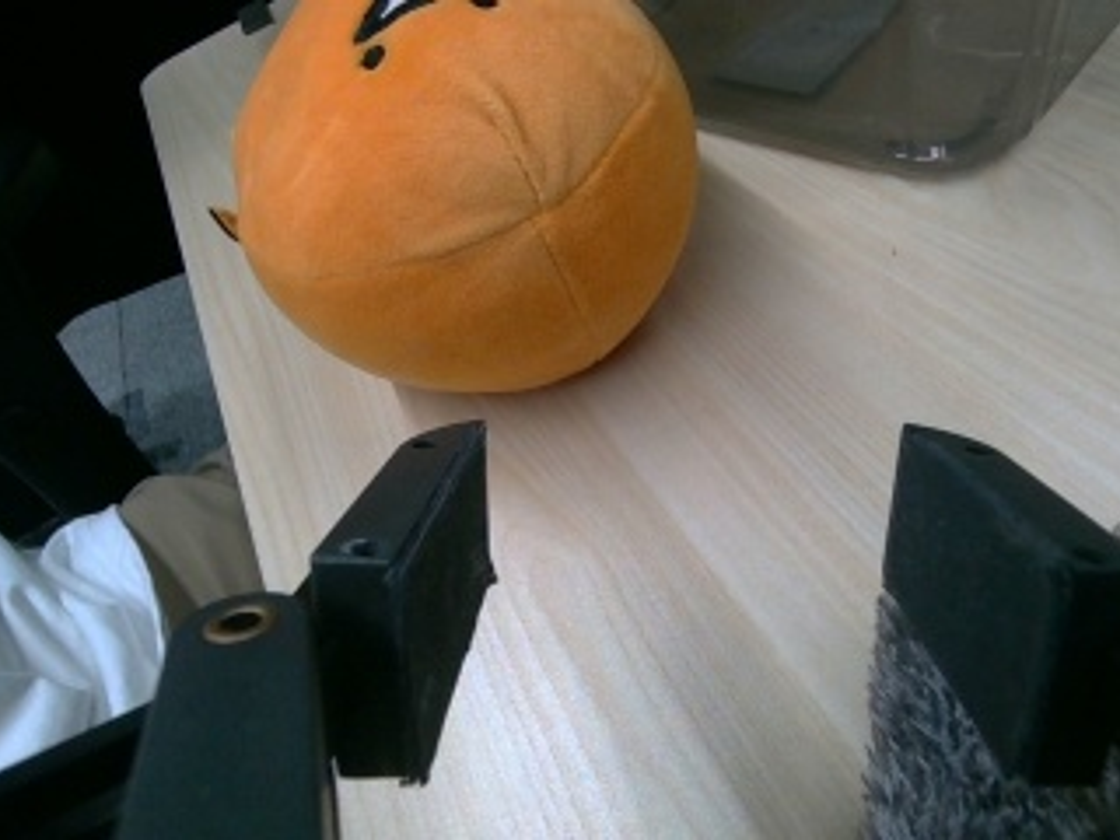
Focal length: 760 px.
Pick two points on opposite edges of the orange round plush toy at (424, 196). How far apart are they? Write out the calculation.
Actual size ≈ 11.1 cm
Edge pixels: (239, 196), (694, 196)
Size in the image = 694 − 239 = 455 px
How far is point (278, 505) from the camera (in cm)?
23.3
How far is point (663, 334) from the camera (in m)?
0.230
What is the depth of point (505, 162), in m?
0.160
